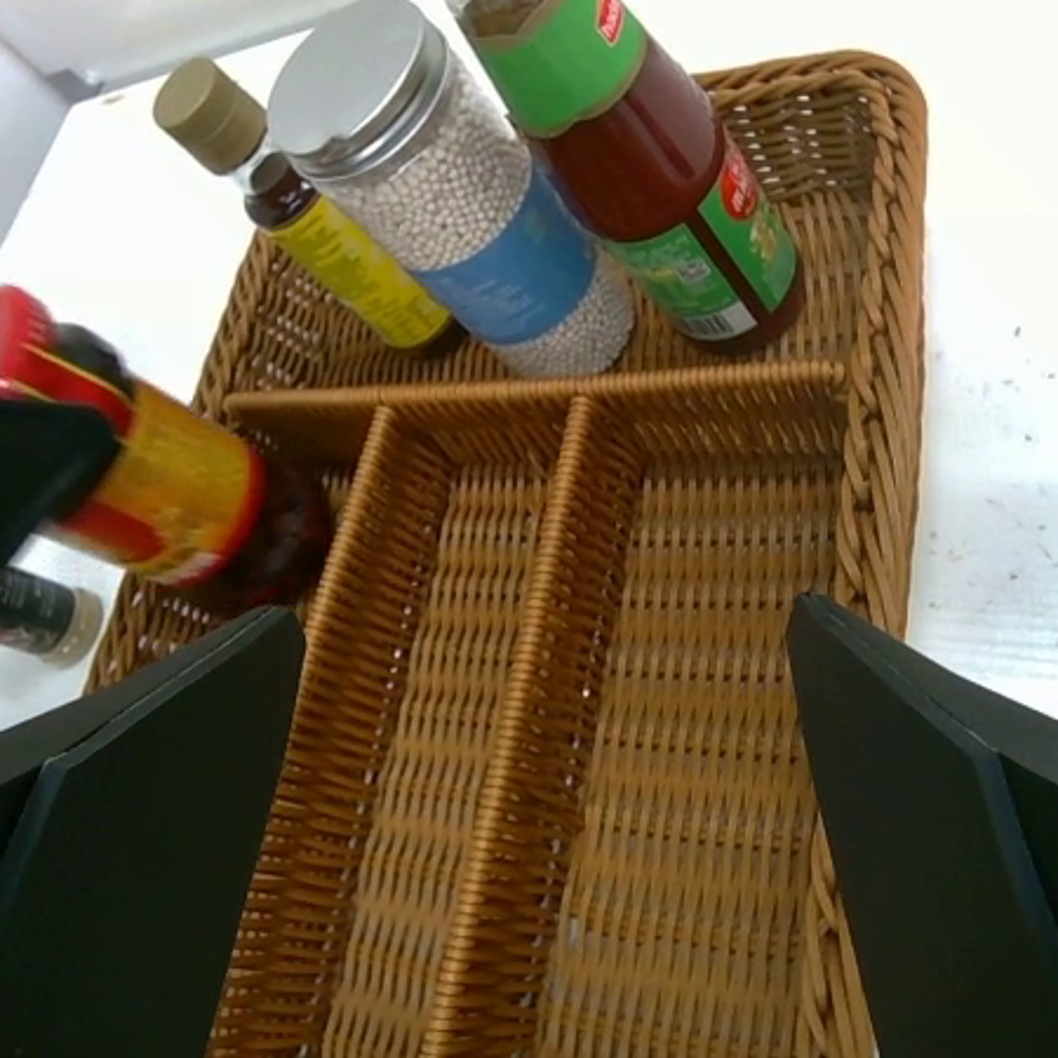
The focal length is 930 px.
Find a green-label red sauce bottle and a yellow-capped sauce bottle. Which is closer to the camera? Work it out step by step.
Green-label red sauce bottle: pixel (633, 142), depth ≈ 25.0 cm
Yellow-capped sauce bottle: pixel (205, 111), depth ≈ 29.3 cm
Comparison: 25.0 < 29.3
Closer to the camera: green-label red sauce bottle
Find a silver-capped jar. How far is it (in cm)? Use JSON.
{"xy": [377, 116], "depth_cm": 25.0}
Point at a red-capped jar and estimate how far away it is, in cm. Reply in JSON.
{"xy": [189, 511], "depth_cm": 28.8}
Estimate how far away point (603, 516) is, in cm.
31.5
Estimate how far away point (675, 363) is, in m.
0.360
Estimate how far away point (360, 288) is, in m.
0.366
